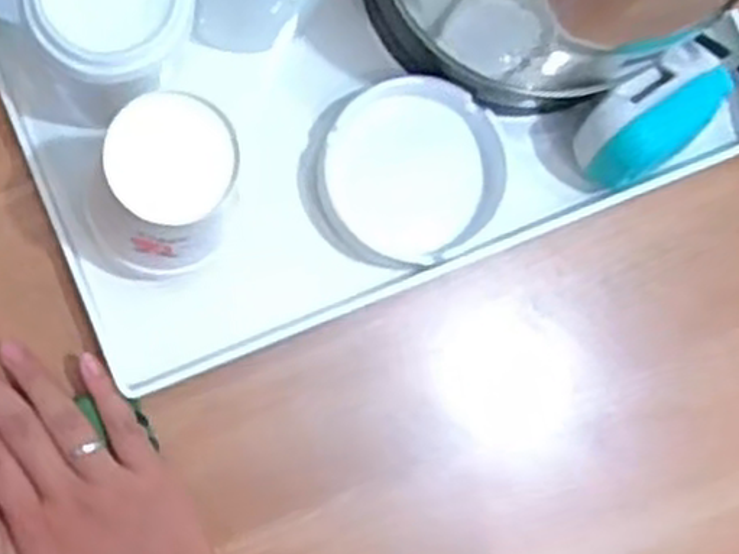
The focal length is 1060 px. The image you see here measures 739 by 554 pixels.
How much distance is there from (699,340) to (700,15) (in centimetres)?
16.7

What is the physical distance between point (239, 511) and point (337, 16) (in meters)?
0.247

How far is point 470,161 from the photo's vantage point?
0.524 m

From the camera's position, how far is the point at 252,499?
19.92 inches

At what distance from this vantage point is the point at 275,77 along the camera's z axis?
1.737ft

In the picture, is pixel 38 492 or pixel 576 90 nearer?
pixel 38 492

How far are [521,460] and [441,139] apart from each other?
0.159 metres

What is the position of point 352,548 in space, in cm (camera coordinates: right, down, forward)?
(-1.2, 13.1, 51.4)

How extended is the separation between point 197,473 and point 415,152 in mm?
185

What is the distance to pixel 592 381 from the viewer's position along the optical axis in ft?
1.788

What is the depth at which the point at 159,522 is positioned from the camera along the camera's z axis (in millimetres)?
455

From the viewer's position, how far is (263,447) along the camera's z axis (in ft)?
1.675

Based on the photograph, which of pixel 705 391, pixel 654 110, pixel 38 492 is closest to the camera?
pixel 38 492

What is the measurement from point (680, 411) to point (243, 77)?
0.269m

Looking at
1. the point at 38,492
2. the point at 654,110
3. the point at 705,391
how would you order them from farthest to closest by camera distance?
1. the point at 705,391
2. the point at 654,110
3. the point at 38,492

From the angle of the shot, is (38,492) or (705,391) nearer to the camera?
(38,492)

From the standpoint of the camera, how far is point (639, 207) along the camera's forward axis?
0.557 metres

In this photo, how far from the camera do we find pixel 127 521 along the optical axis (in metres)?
0.450

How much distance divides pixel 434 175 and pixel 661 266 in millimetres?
125

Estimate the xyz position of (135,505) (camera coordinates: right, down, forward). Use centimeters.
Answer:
(-10.4, 10.1, 45.3)

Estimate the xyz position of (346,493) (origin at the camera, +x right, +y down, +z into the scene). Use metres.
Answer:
(-0.014, 0.105, 0.517)

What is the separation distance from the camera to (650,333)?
21.77 inches

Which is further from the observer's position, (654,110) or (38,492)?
(654,110)
